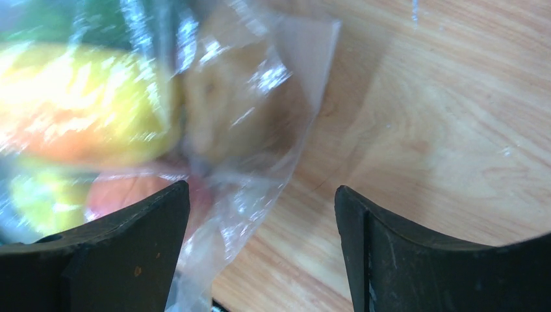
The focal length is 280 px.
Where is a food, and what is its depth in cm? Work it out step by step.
Position in the image: (90, 99)
Edges: (85, 164), (92, 46)
Size in pixels = √((92 − 85)² + (164 − 46)²) = 118 px
True size ≈ 6.8 cm
Distance = focal length × true size ÷ size in pixels = 280 × 6.8 ÷ 118 = 16.1 cm
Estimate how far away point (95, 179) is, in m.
0.170
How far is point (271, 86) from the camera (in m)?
0.154
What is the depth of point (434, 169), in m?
0.140
